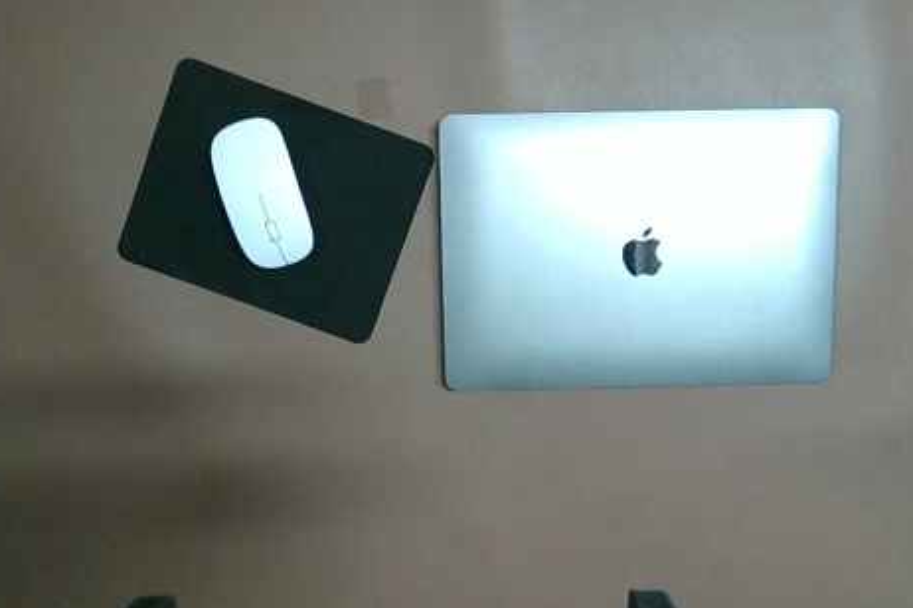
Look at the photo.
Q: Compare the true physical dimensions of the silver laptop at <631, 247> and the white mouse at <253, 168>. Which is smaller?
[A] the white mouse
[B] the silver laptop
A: A
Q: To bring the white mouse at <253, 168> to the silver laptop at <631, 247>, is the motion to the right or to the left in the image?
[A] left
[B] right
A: B
